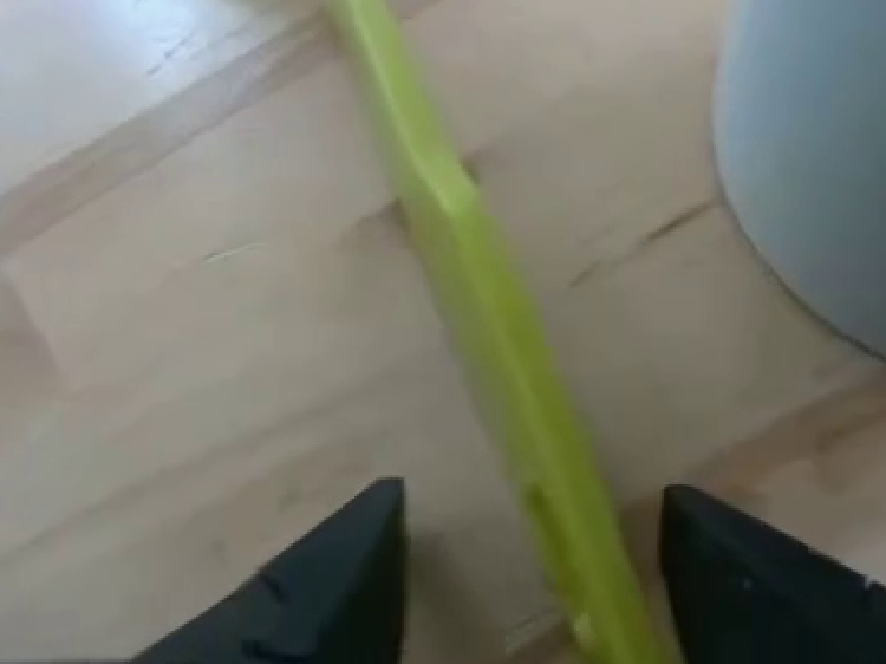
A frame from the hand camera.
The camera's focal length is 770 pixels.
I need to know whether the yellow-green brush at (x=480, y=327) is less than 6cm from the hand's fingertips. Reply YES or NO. YES.
